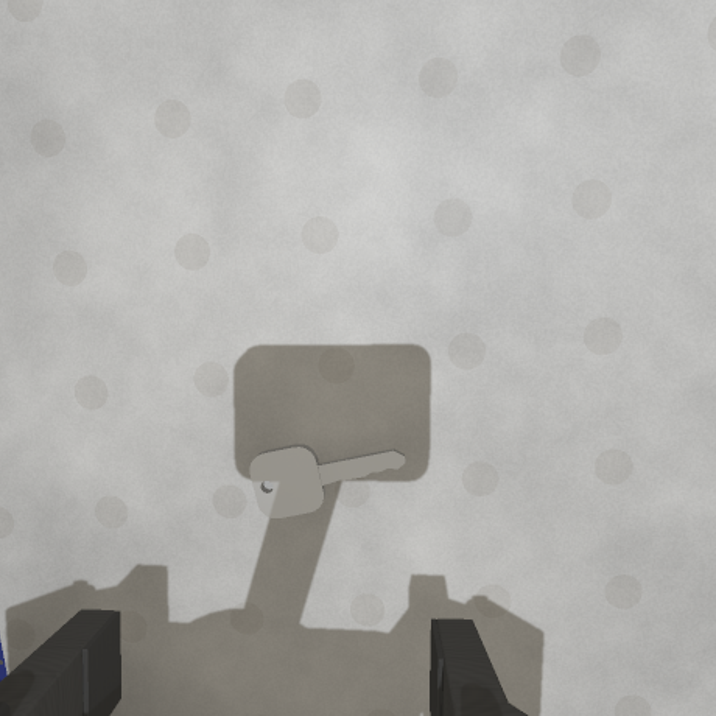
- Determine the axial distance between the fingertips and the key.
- 40 mm
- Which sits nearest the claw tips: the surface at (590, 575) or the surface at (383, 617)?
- The surface at (383, 617)
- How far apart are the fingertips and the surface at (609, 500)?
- 108 mm
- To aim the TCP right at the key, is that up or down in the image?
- Up
